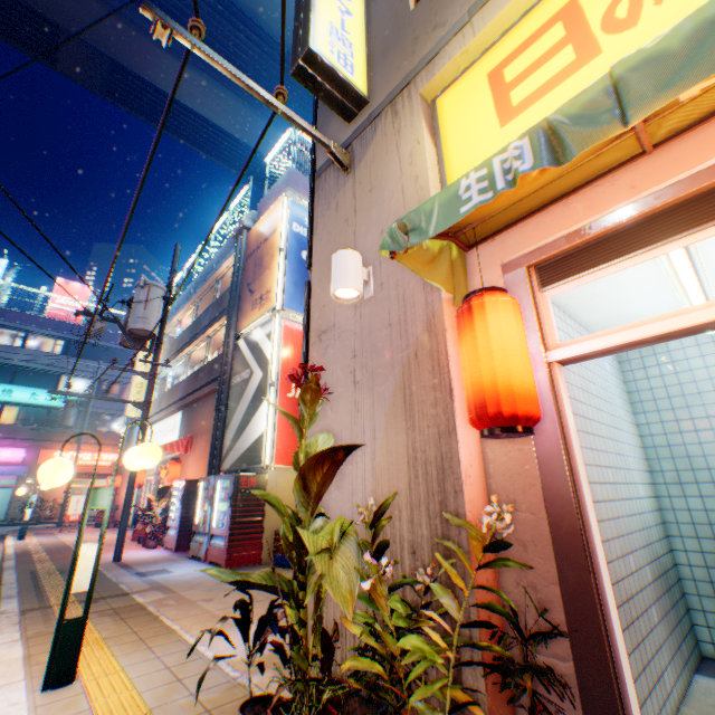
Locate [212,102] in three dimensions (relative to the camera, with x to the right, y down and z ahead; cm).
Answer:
(-893, -1577, 2208)

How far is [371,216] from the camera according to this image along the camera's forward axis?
3779 millimetres

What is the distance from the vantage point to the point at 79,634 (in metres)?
3.37

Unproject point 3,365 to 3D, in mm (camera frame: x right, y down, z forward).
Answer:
(-27678, 656, 27984)

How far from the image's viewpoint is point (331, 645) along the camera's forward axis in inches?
93.7

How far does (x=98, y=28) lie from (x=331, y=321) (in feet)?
84.4

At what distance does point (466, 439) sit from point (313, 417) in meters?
1.22

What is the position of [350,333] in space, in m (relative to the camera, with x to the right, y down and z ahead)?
(-0.07, -0.24, 3.59)

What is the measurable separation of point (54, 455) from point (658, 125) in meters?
37.6

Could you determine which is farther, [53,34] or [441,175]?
[53,34]

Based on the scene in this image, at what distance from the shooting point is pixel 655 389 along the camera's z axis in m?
4.35

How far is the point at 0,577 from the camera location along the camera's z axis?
28.1ft

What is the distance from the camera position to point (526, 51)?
289 centimetres

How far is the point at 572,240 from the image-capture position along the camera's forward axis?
2.43 m

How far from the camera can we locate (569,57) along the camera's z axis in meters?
2.59

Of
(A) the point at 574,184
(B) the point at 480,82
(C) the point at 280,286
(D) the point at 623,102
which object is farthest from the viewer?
(C) the point at 280,286

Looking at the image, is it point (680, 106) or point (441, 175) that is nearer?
point (680, 106)

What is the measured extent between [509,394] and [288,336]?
365 inches

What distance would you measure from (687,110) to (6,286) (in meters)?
40.9

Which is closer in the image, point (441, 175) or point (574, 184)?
point (574, 184)

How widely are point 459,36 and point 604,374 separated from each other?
3.78 metres

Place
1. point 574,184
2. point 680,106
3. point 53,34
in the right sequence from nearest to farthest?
1. point 680,106
2. point 574,184
3. point 53,34

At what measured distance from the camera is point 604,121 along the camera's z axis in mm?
1435
